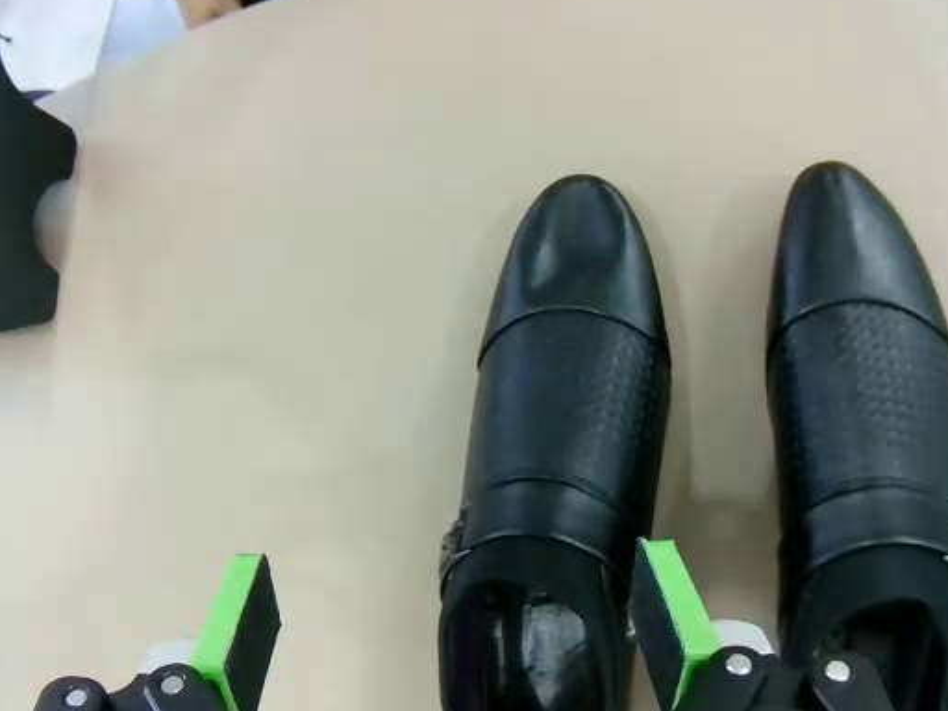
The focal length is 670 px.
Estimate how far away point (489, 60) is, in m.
0.339
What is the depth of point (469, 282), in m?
0.333
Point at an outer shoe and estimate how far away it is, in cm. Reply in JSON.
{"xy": [869, 434], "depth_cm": 19.4}
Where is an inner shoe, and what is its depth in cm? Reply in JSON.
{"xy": [563, 450], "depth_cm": 23.4}
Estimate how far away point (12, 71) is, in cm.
223.4
